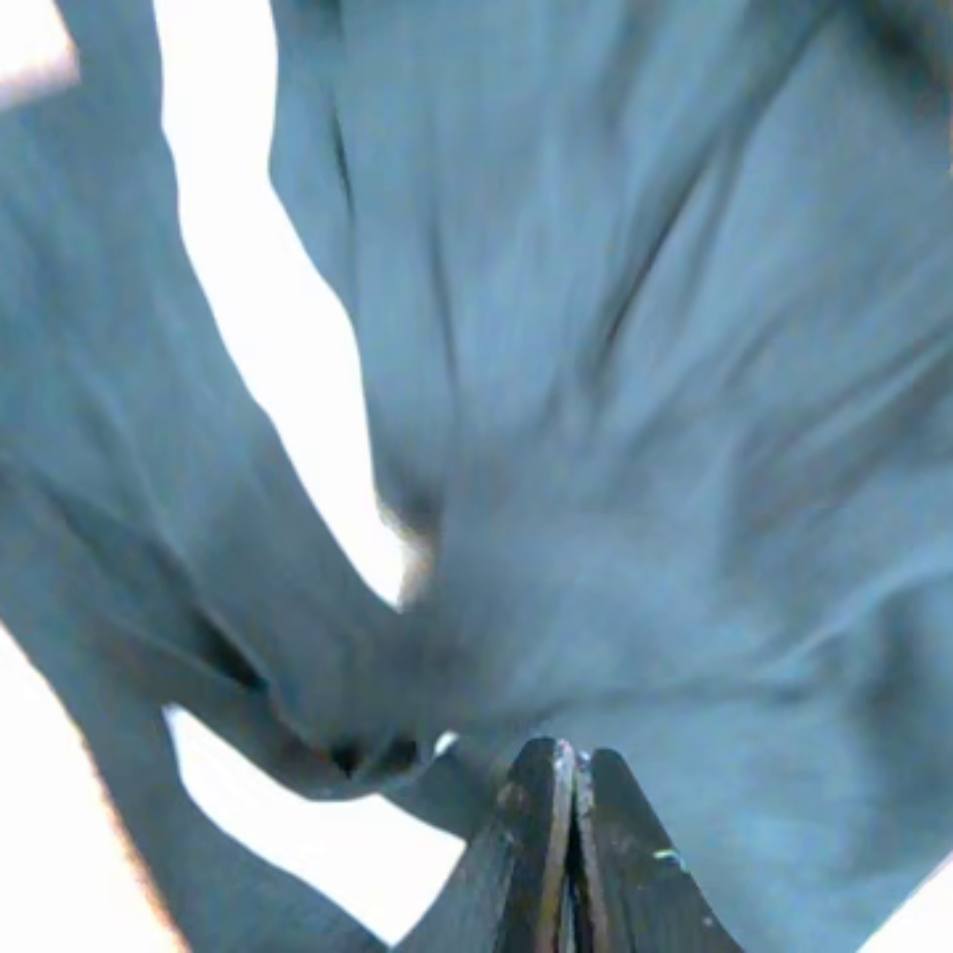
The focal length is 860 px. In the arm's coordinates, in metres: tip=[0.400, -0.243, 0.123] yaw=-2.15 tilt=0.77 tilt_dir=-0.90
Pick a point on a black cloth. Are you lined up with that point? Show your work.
Black cloth: at (790, 432)
Spot straight below the gripper: (442, 750)
Gap right in the picture ≈ 0.069 m
Gap up in the picture ≈ 0.069 m
Picture right, in the arm's axes = (cos(yaw), sin(yaw)) = (cos(-2.15), sin(-2.15)) = (-0.547, -0.837)
Picture up, in the arm's axes = (-sin(yaw), cos(yaw)) = (0.837, -0.547)
Move = gap right · picture right + gap up · picture up = 0.069 · (-0.547, -0.837) + 0.069 · (0.837, -0.547) = (0.020, -0.095) m
Goal = tip + move = (0.400, -0.243) + (0.020, -0.095) = (0.420, -0.338) m
Length of the move = √(0.020² + (-0.095)²) = 0.097 m
Lined up (within 0.02 m)? 0.097 ≥ 0.02, so no
